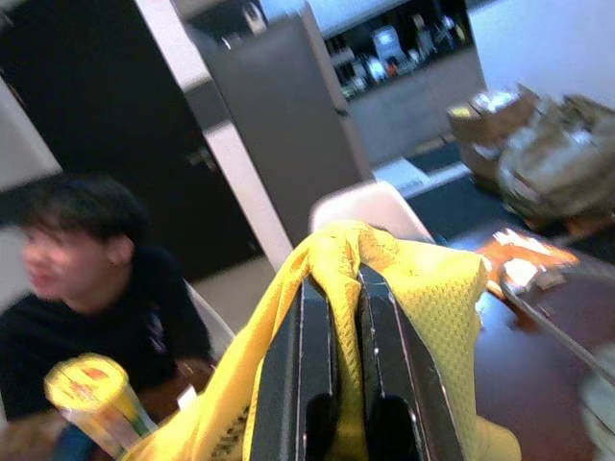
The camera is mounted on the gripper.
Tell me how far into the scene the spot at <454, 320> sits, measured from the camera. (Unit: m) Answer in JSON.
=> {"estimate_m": 0.097}
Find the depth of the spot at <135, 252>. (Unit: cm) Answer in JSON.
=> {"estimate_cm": 84.5}
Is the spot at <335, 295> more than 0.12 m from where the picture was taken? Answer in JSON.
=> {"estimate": false}
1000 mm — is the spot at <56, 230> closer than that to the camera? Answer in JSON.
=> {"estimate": true}
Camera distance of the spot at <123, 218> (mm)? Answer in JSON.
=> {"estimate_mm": 759}
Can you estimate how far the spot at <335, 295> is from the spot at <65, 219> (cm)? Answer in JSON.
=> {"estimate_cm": 74.6}
